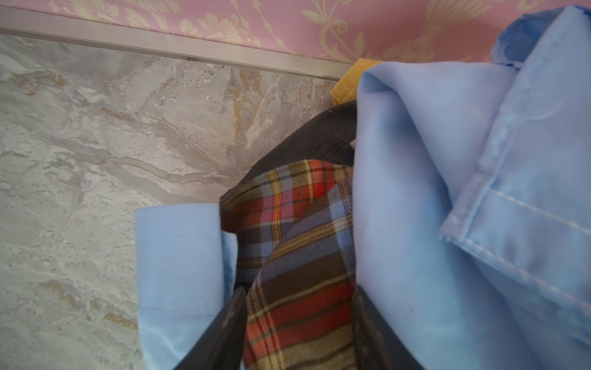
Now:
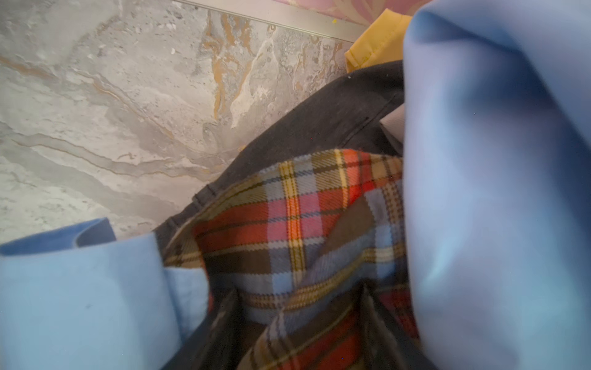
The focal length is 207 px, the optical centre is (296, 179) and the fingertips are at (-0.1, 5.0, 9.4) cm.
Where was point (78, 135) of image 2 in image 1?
[148, 156]
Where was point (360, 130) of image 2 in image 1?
[336, 150]
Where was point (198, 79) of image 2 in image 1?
[223, 116]
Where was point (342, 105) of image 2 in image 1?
[323, 132]
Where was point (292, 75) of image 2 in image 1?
[291, 108]
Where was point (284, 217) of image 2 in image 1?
[271, 207]
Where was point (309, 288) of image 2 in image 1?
[282, 252]
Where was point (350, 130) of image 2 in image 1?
[329, 150]
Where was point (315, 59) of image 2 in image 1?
[308, 95]
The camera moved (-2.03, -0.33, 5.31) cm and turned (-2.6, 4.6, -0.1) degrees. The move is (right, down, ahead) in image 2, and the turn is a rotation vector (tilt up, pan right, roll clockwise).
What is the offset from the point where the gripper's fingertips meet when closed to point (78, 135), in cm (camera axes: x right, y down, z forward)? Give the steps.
Same point in image 1: (148, 156)
Lens distortion: small
Corrected for the turn = (148, 156) rotated by (2.6, -4.6, 0.1) degrees = (120, 144)
Disparity in x = 120 - 78 = 42 px
Pixels from centre = 120 - 296 = -176 px
Depth = (focal length * move right - pixels from centre * move ahead) / disparity = (207 * (-2.03) - (-176) * 5.31) / 42 = (-420.21 - (-934.56)) / 42 = 514.35 / 42 = 12.2 cm
Right of the camera = (x - centre x) * depth / focal length = (78 - 296) * 12.2 / 207 = -12.8 cm
Down from the camera = (y - centre y) * depth / focal length = (135 - 179) * 12.2 / 207 = -2.6 cm
From the fingertips = (right, down, depth) - fingertips = (-12.8, -2.6, 12.2) - (-0.1, 5.0, 9.4) = (-12.7, -7.6, 2.8) cm
Between the fingers? no
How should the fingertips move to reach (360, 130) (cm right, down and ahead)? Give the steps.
Same point in image 1: (336, 150)
Lens distortion: small
Corrected for the turn = (336, 150) rotated by (2.6, -4.6, 0.1) degrees = (319, 141)
Disparity in x = 319 - 360 = -41 px
Pixels from centre = 319 - 296 = 23 px
Depth = (focal length * move right - pixels from centre * move ahead) / disparity = (207 * (-2.03) - 23 * 5.31) / (-41) = (-420.21 - 122.13) / (-41) = -542.34 / (-41) = 13.2 cm
Right of the camera ~ 4.0 cm
Down from the camera ~ -2.9 cm
From the fingertips = (right, down, depth) - fingertips = (4.0, -2.9, 13.2) - (-0.1, 5.0, 9.4) = (4.1, -7.9, 3.8) cm
Between the fingers? no
